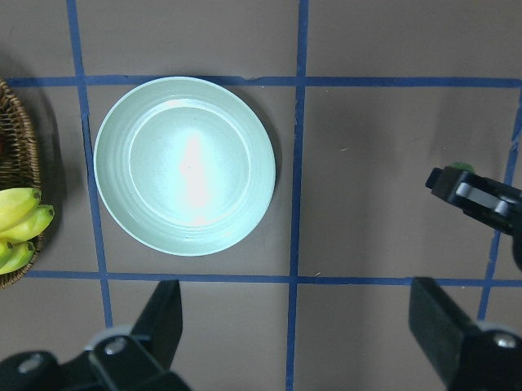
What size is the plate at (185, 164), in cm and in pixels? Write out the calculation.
Physical size: about 19.6 cm
Opposite edges: (94, 166), (274, 166)
Apparent size = 274 - 94 = 180 px
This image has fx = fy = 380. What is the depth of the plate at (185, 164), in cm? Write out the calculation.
Distance = focal length * physical size / apparent size = 380 * 19.6 / 180 = 41.4 cm
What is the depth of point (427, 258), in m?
0.46
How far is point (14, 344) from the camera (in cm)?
51.5
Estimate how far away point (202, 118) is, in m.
0.41
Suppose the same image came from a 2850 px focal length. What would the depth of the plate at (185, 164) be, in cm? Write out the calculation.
Distance = focal length * physical size / apparent size = 2850 * 19.6 / 180 = 310.3 cm
